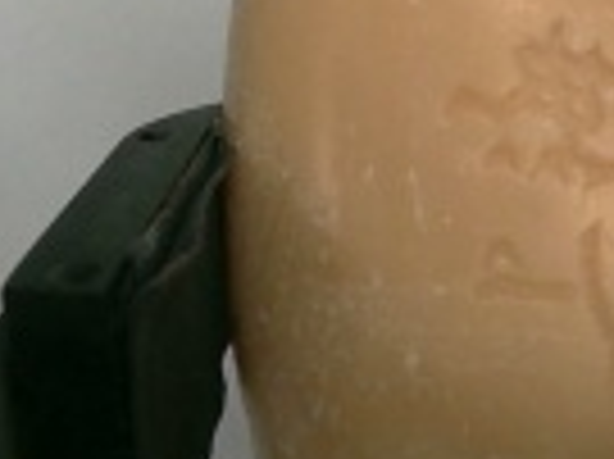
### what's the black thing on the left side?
looks like a gripper finger

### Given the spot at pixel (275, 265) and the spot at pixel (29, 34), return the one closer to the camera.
The nearer one is the spot at pixel (275, 265).

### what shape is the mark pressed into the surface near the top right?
spiky, like a star or sun

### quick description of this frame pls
A close, blurry view of a dark gripper finger against a smooth tan object with curved sides and embossed markings, in front of a plain grey background.

